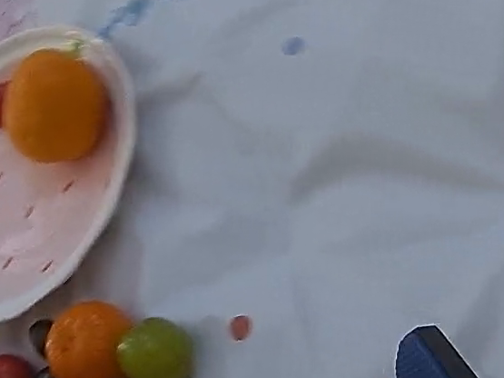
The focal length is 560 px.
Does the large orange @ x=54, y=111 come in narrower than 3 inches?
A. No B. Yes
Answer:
B. Yes
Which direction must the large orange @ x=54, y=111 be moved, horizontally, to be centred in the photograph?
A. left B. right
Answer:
B. right
